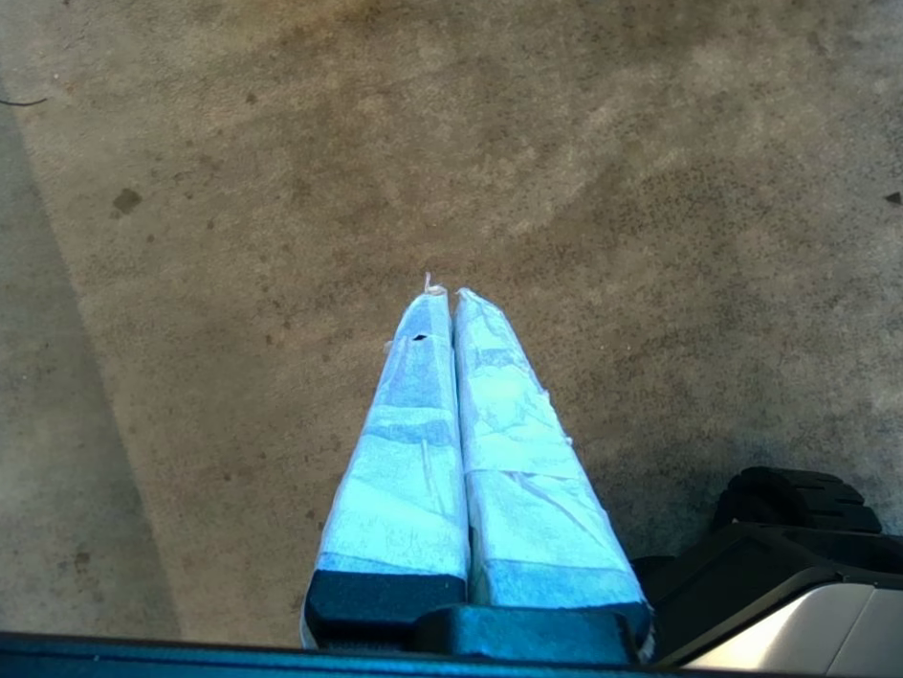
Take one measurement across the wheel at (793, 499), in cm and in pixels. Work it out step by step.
True size ≈ 11.5 cm
Edges: (719, 498), (863, 500)
Size in pixels = sqrt((863 - 719)^2 + (500 - 498)^2) = 144 px
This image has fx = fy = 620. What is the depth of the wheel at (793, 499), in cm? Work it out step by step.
Distance from the camera = focal length * true size / size in pixels = 620 * 11.5 / 144 = 49.5 cm
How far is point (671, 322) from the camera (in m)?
0.550
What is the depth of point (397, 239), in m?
0.541
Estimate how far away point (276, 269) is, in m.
0.544
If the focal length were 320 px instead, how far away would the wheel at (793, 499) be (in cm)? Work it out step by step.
Distance from the camera = focal length * true size / size in pixels = 320 * 11.5 / 144 = 25.6 cm
